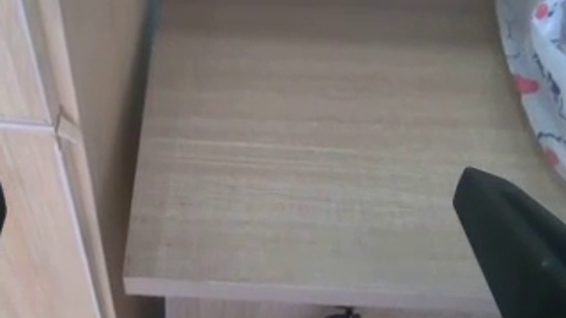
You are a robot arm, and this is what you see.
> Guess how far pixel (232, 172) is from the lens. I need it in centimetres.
Pixel (232, 172) sits about 48.2 centimetres away.
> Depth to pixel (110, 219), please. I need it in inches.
Approximately 19.0 inches.
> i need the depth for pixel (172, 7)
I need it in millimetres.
I'd estimate 602 millimetres.
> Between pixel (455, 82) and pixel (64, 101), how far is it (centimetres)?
It comes to 38.2 centimetres.
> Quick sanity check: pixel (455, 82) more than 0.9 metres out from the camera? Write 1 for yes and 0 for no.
0
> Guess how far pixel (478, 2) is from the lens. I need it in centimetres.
It's about 68.2 centimetres away.
